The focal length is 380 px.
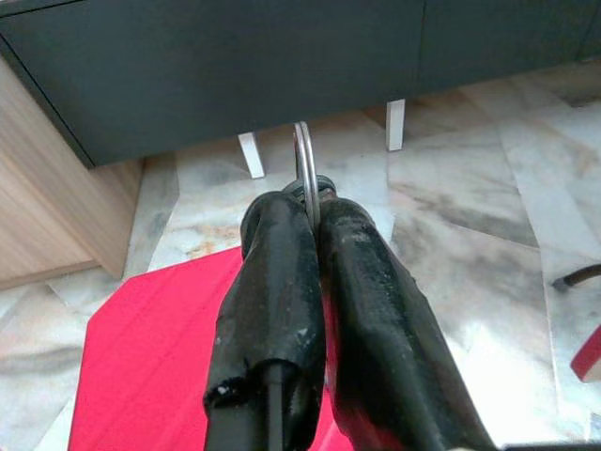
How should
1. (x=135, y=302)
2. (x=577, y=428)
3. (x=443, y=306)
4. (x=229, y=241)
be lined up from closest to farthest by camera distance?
(x=135, y=302)
(x=577, y=428)
(x=443, y=306)
(x=229, y=241)

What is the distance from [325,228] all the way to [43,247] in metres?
0.91

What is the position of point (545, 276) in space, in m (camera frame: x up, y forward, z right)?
(-0.117, 0.750, 0.505)

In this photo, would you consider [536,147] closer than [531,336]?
No

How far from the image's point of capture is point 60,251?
2.670 ft

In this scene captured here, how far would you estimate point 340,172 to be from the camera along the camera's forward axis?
105.3cm

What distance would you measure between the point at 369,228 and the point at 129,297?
342mm

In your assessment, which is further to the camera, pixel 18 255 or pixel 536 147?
pixel 536 147

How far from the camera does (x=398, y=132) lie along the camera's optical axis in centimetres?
102.4

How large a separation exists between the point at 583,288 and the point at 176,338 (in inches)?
30.70

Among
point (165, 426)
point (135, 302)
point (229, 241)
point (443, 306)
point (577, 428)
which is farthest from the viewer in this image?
point (229, 241)

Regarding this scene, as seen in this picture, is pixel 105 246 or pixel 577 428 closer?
pixel 577 428

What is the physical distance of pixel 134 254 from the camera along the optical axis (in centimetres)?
96.7

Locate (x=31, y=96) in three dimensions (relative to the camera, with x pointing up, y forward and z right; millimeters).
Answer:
(244, 737, -529)

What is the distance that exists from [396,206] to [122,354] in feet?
2.46

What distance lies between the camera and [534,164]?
0.94m

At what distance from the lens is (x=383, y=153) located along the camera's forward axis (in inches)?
42.21

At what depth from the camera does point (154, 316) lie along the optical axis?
33.6 centimetres

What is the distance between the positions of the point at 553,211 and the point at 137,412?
36.41 inches

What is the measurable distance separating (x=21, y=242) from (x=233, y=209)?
0.48 metres

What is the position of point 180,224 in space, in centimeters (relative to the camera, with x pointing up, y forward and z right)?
(-1.3, 101.7, -32.0)

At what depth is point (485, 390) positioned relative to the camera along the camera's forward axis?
2.078 ft

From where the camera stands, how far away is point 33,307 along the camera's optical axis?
90.2 centimetres
